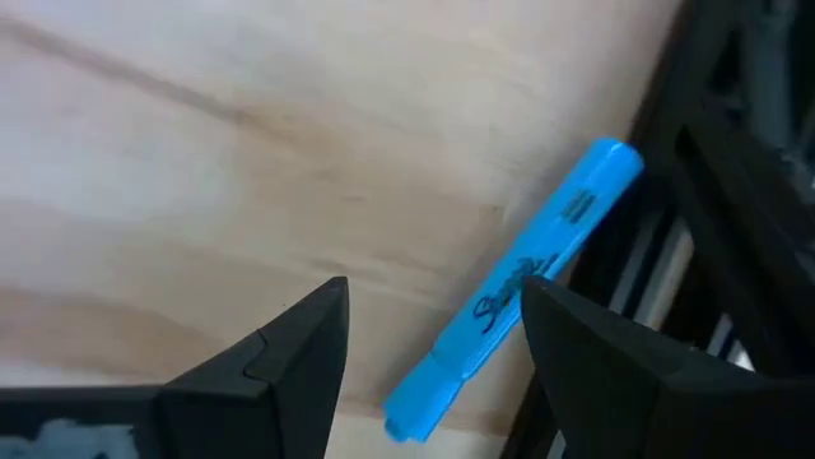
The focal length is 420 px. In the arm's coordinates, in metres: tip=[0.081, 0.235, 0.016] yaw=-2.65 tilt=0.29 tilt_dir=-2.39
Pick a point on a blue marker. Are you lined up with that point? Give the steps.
Blue marker: pixel (510, 306)
Spot straight below the gripper: (419, 267)
Error right in the image ≈ 0.027 m
Error up in the image ≈ -0.012 m
Image right, in the arm's axes = (cos(yaw), sin(yaw)) = (cos(-2.65), sin(-2.65)) = (-0.882, -0.472)
Image up, in the arm's axes = (-sin(yaw), cos(yaw)) = (0.472, -0.882)
Move = error right × image right + error up × image up = 0.027 × (-0.882, -0.472) + (-0.012) × (0.472, -0.882) = (-0.029, -0.002) m
New position = tip + move = (0.081, 0.235) + (-0.029, -0.002) = (0.052, 0.233) m
Distance to move = √((-0.029)² + (-0.002)²) = 0.029 m
Lined up (within 0.02 m)? 0.029 ≥ 0.02, so no
